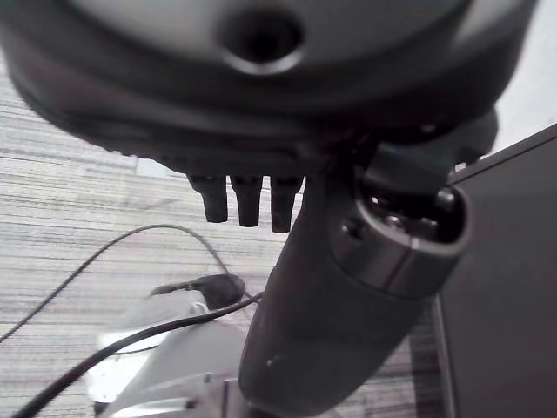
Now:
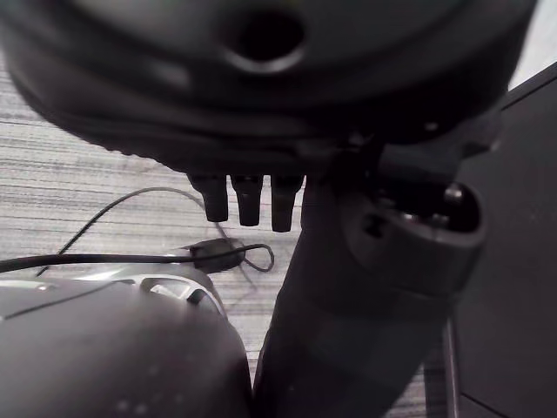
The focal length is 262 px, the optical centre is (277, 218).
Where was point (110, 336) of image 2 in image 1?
hidden
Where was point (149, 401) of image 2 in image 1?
out of view
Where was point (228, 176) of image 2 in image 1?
on the gripper
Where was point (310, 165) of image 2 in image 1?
on the gripper
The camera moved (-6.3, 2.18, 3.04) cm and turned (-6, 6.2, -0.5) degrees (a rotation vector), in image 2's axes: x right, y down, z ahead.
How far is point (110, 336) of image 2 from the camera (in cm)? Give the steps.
Same point in image 1: hidden, so can't triangulate
Depth ≈ 43.1 cm
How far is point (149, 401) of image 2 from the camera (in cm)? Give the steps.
Same point in image 1: out of view, so can't triangulate
Depth ≈ 64.6 cm
